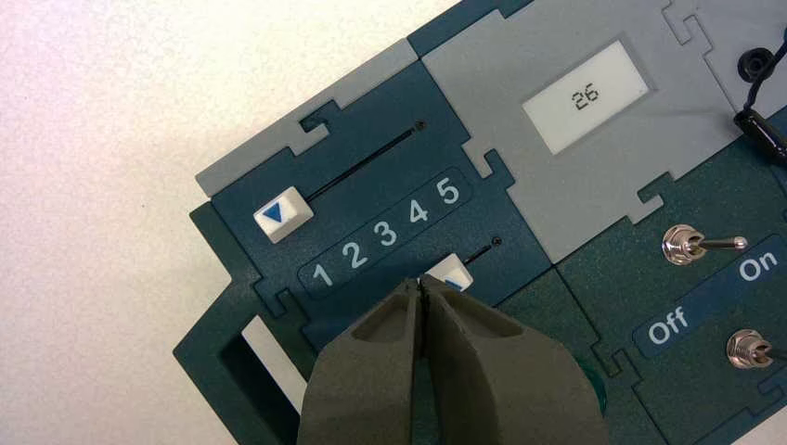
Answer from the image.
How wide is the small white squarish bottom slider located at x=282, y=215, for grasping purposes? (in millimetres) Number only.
19
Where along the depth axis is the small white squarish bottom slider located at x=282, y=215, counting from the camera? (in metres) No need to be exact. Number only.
0.14
